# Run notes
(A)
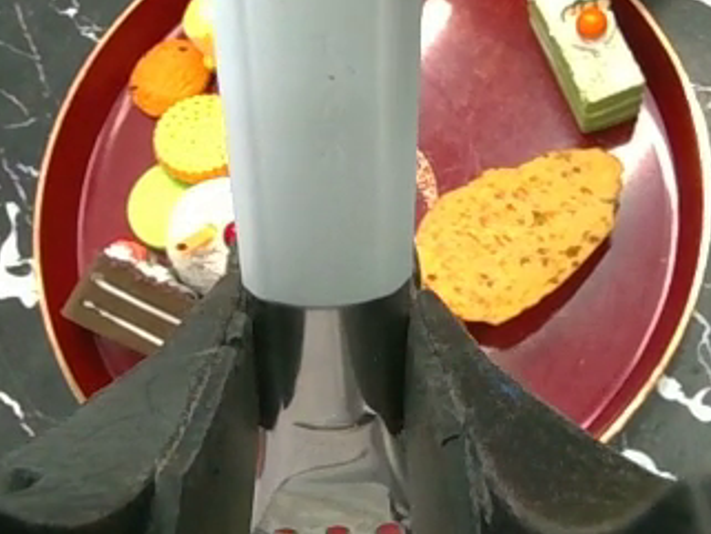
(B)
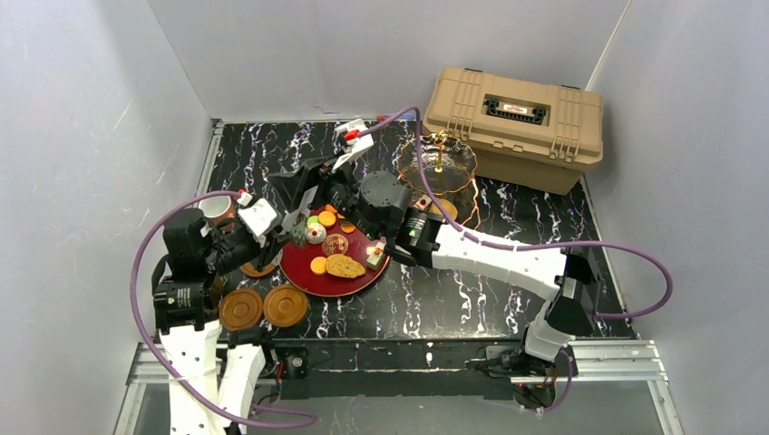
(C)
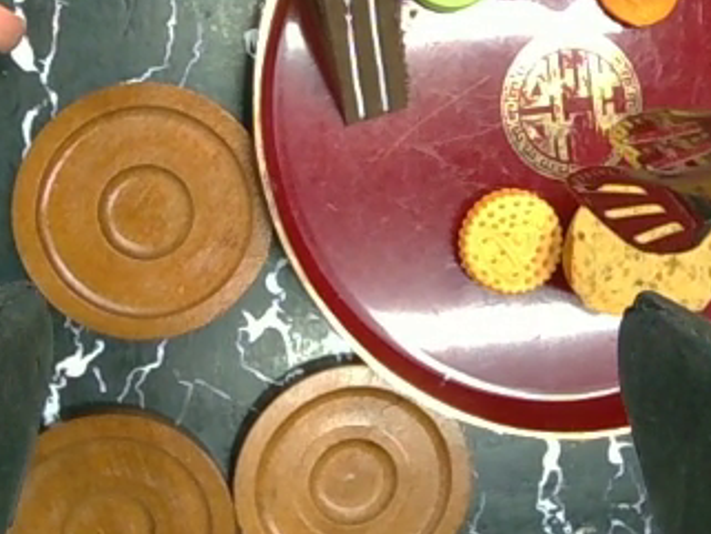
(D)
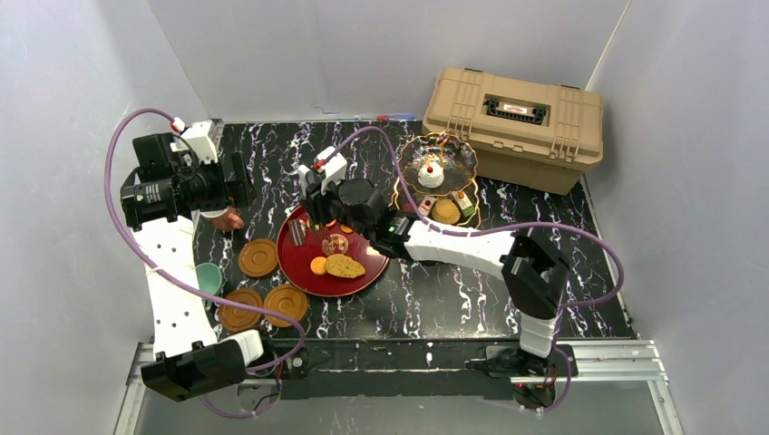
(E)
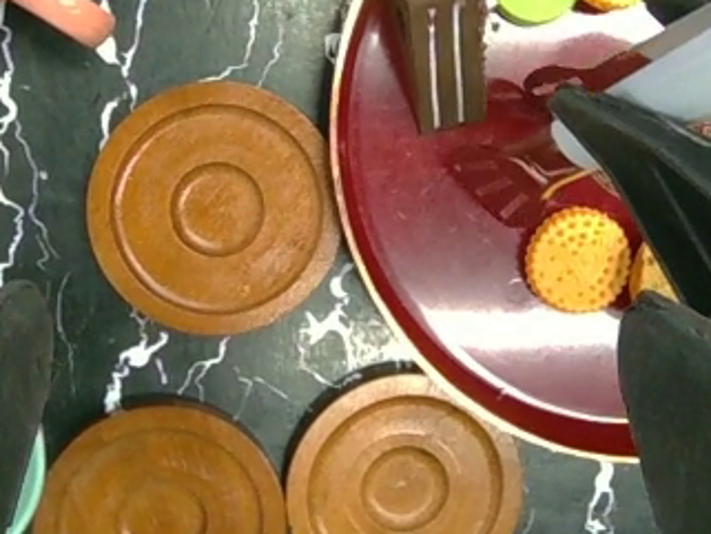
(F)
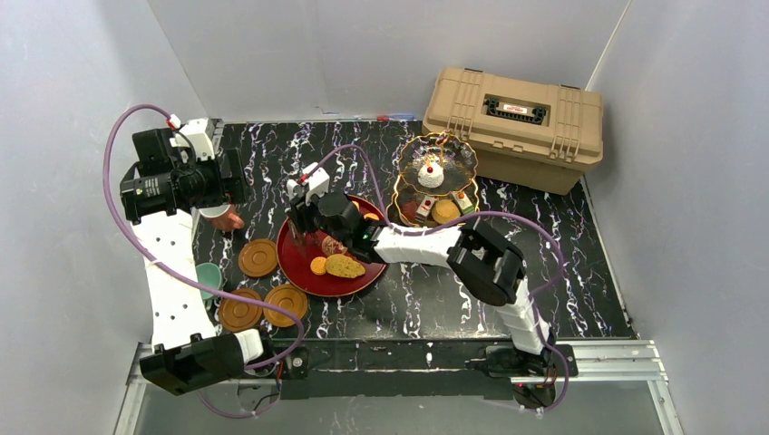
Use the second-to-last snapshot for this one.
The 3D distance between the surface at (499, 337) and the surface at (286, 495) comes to 11.9 cm.
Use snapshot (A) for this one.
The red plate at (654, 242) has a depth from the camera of 41.0 cm.
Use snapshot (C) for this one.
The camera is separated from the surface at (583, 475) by 47.6 cm.
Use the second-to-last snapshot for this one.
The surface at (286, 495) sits 43.5 cm from the camera.
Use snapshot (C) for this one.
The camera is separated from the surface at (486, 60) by 43.2 cm.
